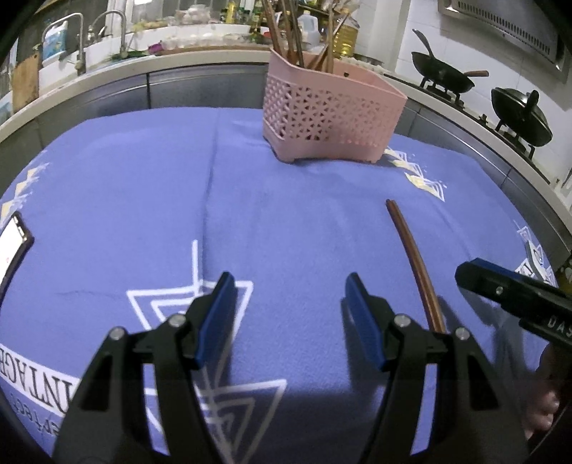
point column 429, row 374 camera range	10.2 centimetres
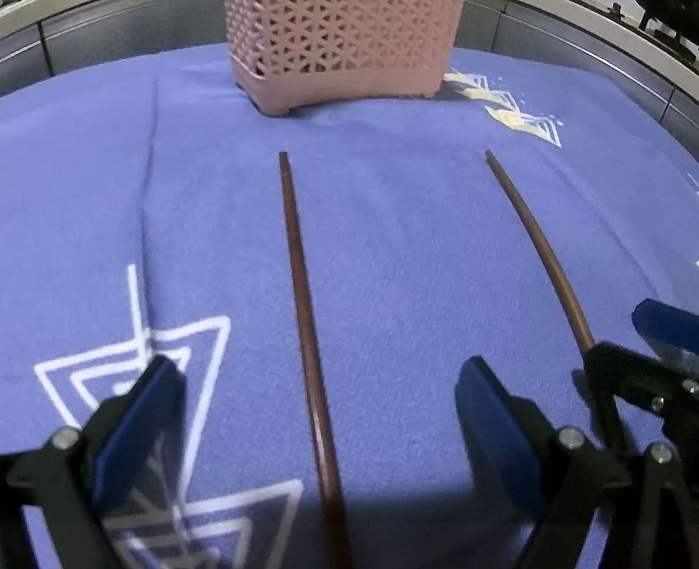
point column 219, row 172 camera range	17.4 centimetres
